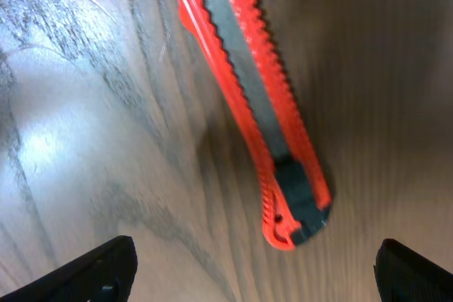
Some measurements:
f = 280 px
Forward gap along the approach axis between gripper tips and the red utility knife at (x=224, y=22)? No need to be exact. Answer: ~0.04 meters
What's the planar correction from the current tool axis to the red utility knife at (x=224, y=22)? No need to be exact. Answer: left 0.01 meters / up 0.07 meters
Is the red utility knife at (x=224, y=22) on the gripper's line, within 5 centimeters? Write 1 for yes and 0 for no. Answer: 0
